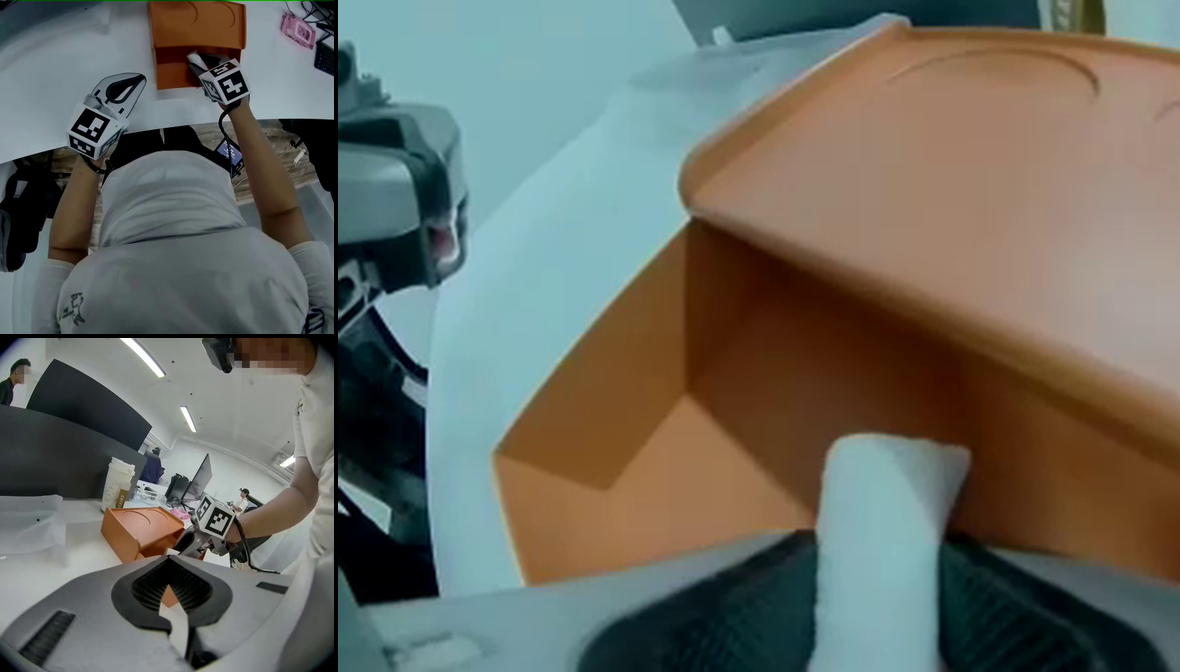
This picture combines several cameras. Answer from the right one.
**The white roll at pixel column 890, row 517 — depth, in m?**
Roughly 0.09 meters.

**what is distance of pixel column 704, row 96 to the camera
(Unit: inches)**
Roughly 14 inches.

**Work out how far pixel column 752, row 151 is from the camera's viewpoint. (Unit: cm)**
Roughly 15 centimeters.

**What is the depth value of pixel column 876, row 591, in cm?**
Roughly 9 centimeters.

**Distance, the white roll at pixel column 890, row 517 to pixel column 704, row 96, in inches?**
Roughly 15 inches.

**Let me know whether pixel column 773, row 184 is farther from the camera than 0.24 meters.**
No.

